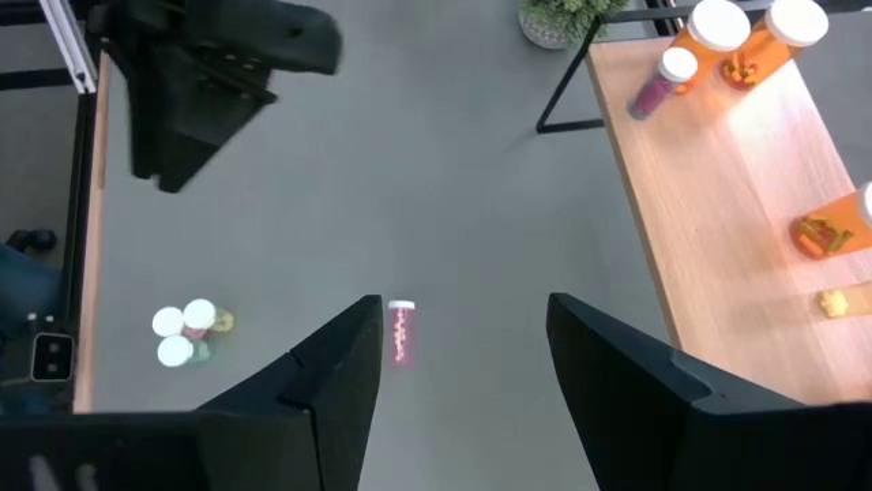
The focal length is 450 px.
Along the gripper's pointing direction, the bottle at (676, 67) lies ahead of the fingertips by 266 mm.
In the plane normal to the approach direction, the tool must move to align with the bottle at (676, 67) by 175 mm right and 64 mm up.
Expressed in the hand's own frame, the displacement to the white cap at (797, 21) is 271 mm right, 97 mm up and 282 mm forward.
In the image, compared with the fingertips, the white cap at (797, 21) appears higher.
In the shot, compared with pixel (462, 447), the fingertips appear higher.
